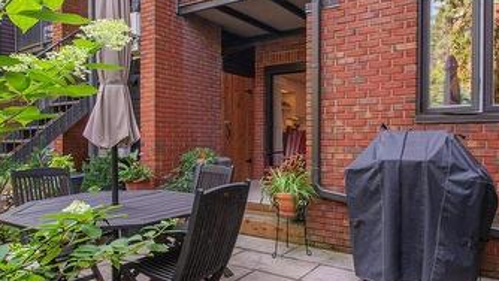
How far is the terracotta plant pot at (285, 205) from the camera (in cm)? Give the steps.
Edges: (287, 193), (288, 217)
Physical span ~ 26.6 cm
Span in the image = sqrt((288 - 287)**2 + (217 - 193)**2) = 24 px
Focal length ~ 380 px
Distance = focal length * physical span / span in the image = 380 * 26.6 / 24 = 421.2 cm
